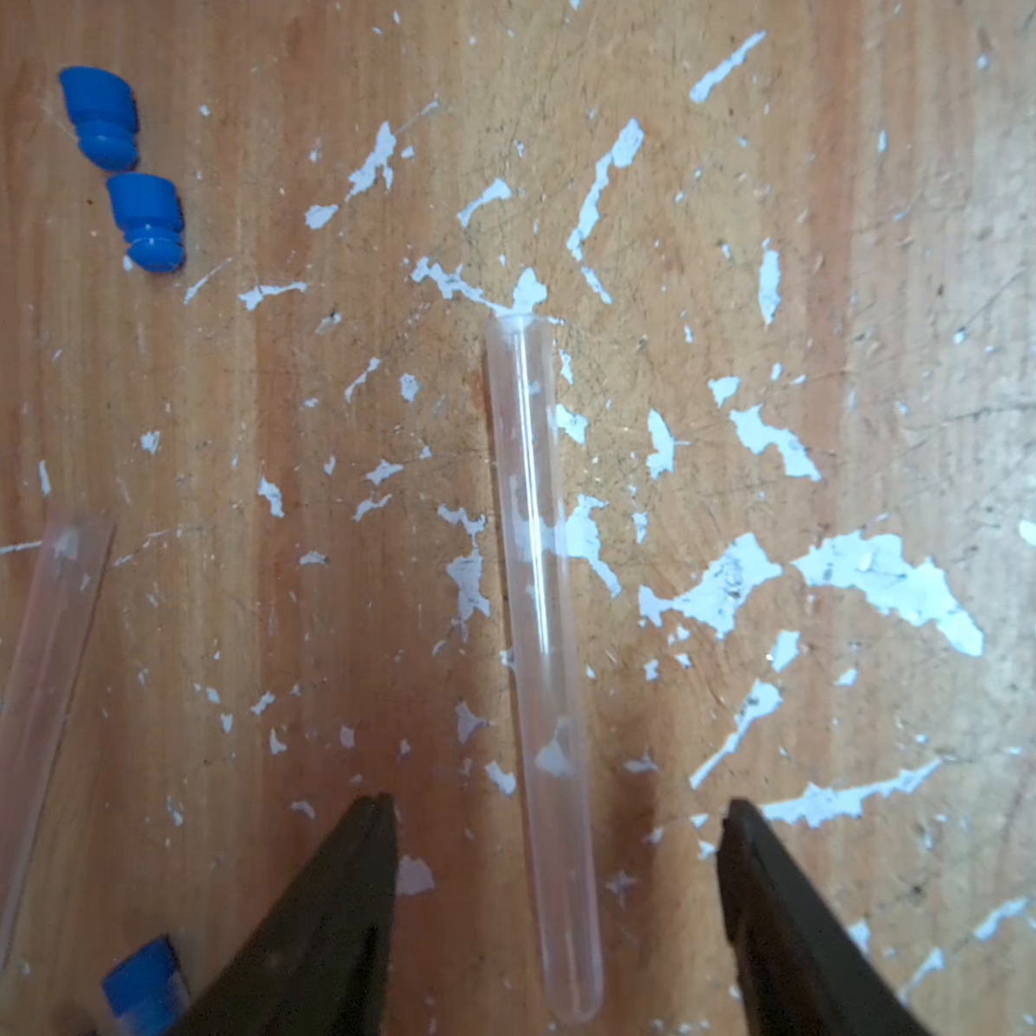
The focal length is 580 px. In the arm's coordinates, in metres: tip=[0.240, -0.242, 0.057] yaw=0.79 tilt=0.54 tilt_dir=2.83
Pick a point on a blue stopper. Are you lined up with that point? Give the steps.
Blue stopper: pixel (96, 91)
Spot straight below the gripper: (612, 731)
Offset right in the picture ≈ -0.140 m
Offset up in the picture ≈ 0.156 m
Picture right, in the arm's axes = (cos(yaw), sin(yaw)) = (cos(0.79), sin(0.79)) = (0.704, 0.710)
Picture up, in the arm's axes = (-sin(yaw), cos(yaw)) = (-0.710, 0.704)
Move = offset right × picture right + offset up × picture up = -0.140 × (0.704, 0.710) + 0.156 × (-0.710, 0.704) = (-0.209, 0.010) m
Goal = tip + move = (0.240, -0.242) + (-0.209, 0.010) = (0.031, -0.232) m
Distance to move = √((-0.209)² + 0.010²) = 0.209 m
Lined up (within 0.02 m)? 0.209 ≥ 0.02, so no
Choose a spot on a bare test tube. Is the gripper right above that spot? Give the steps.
Bare test tube: pixel (521, 336)
Spot straight below the gripper: (612, 731)
Offset right in the picture ≈ -0.022 m
Offset up in the picture ≈ 0.088 m
Picture right, in the arm's axes = (cos(yaw), sin(yaw)) = (cos(0.79), sin(0.79)) = (0.704, 0.710)
Picture up, in the arm's axes = (-sin(yaw), cos(yaw)) = (-0.710, 0.704)
Move = offset right × picture right + offset up × picture up = -0.022 × (0.704, 0.710) + 0.088 × (-0.710, 0.704) = (-0.078, 0.046) m
Goal = tip + move = (0.240, -0.242) + (-0.078, 0.046) = (0.162, -0.196) m
Distance to move = √((-0.078)² + 0.046²) = 0.091 m
Lined up (within 0.02 m)? 0.091 ≥ 0.02, so no
